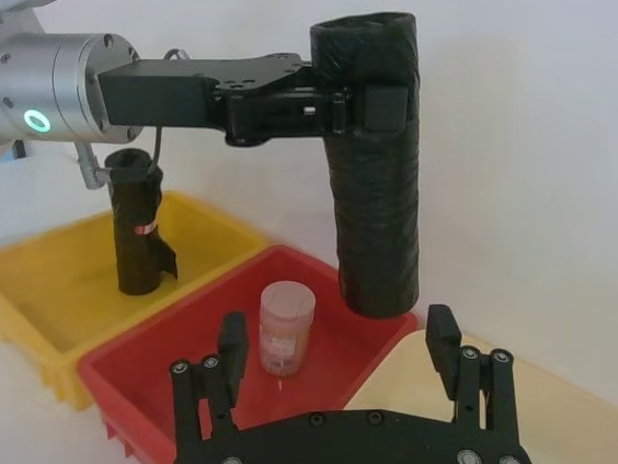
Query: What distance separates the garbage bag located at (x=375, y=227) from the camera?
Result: roughly 8.7 in
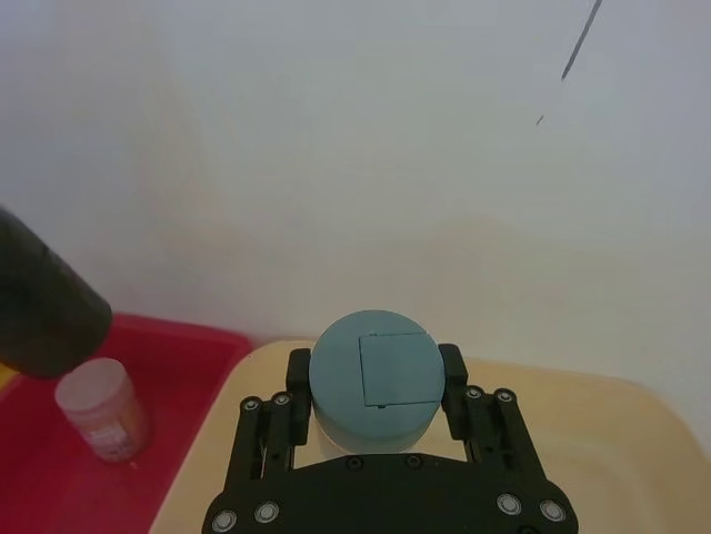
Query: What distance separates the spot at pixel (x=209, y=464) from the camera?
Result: roughly 12.5 in
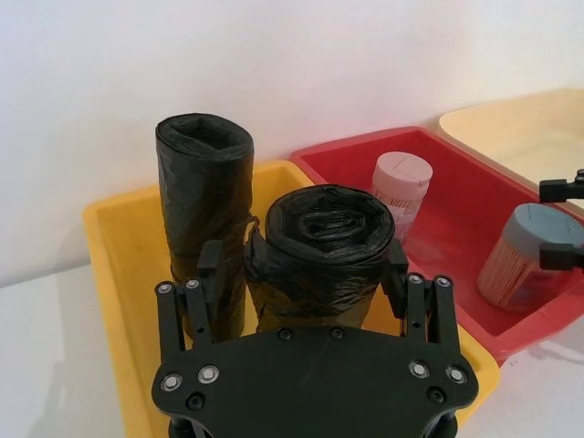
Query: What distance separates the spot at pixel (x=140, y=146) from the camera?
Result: roughly 11.0 in
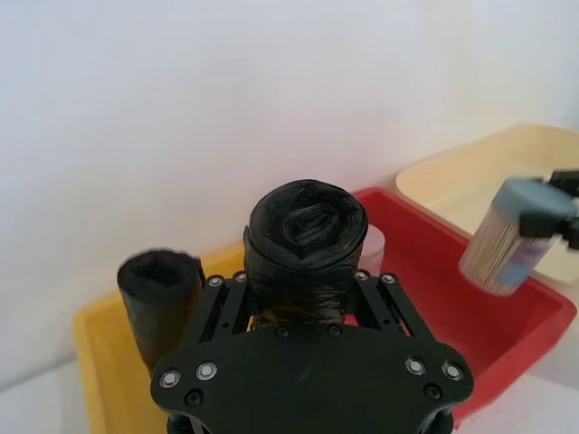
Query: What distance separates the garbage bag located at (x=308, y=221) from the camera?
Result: roughly 5.5 in
